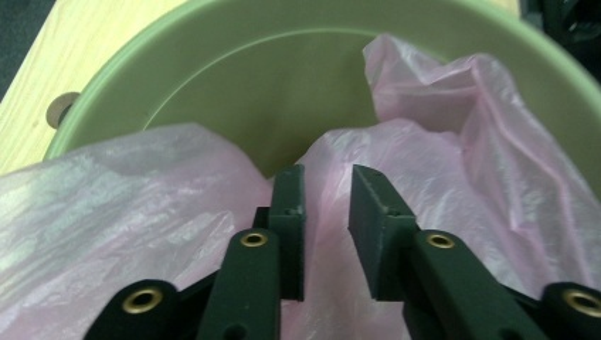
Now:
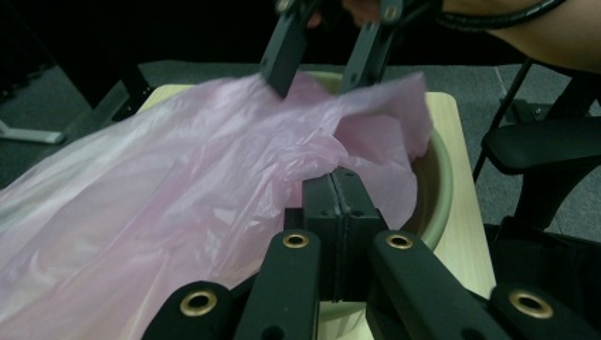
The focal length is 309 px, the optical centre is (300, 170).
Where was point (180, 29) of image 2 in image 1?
out of view
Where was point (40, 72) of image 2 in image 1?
out of view
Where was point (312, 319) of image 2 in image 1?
on the gripper
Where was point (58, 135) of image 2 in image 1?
out of view
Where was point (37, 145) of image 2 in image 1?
out of view
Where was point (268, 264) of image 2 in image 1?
on the gripper
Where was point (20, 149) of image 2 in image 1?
out of view
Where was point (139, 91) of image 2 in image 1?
out of view
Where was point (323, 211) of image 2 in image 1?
on the gripper
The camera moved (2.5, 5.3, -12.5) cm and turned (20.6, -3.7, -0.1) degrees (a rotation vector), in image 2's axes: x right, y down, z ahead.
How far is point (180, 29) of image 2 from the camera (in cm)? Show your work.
In image 1: out of view, so can't triangulate
Depth by eye ≈ 145.7 cm
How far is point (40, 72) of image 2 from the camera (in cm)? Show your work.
In image 1: out of view, so can't triangulate
Depth by eye ≈ 213.6 cm
